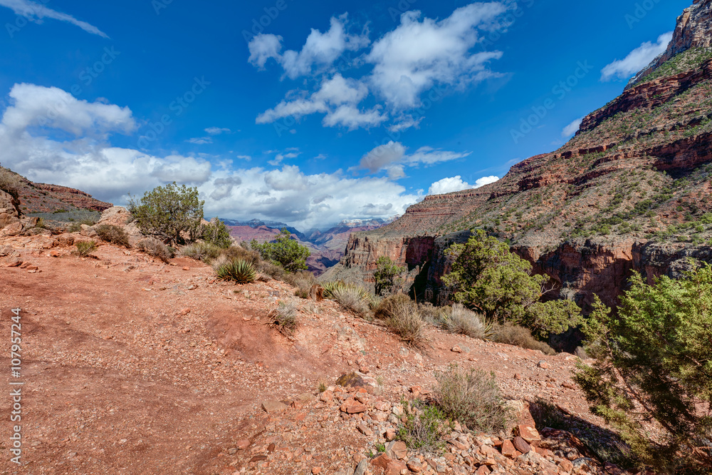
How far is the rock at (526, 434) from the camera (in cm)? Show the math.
Edge pixels: (516, 426), (540, 441)
Actual size: about 39.9 cm
Apparent size = sqrt((540 - 516)^2 + (441 - 426)^2) = 28 px
Focal length: about 260 px
Distance = focal length * actual size / apparent size = 260 * 39.9 / 28 = 370.5 cm
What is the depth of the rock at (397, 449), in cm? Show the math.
Edge pixels: (385, 449), (407, 449)
Actual size: about 27.0 cm
Apparent size = 407 - 385 = 22 px
Distance = focal length * actual size / apparent size = 260 * 27.0 / 22 = 319.1 cm
